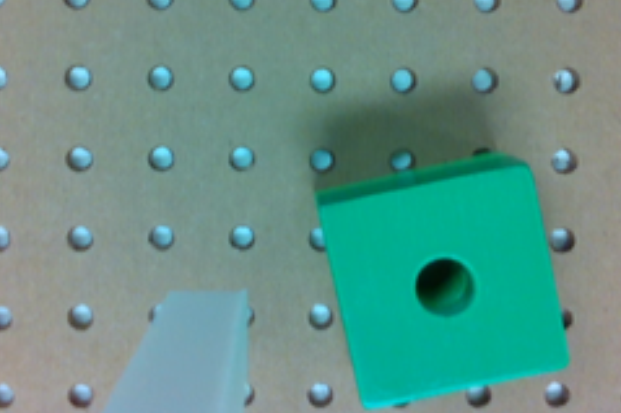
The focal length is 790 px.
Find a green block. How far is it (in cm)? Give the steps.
Location: (440, 320)
Edge pixels: (420, 171), (466, 387)
Apparent size = sqrt((466 - 420)^2 + (387 - 171)^2) = 221 px
Physical size: about 6.1 cm
Depth = focal length * physical size / apparent size = 790 * 6.1 / 221 = 21.8 cm
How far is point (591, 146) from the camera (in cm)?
25.2
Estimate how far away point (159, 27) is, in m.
0.25
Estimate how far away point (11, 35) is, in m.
0.24
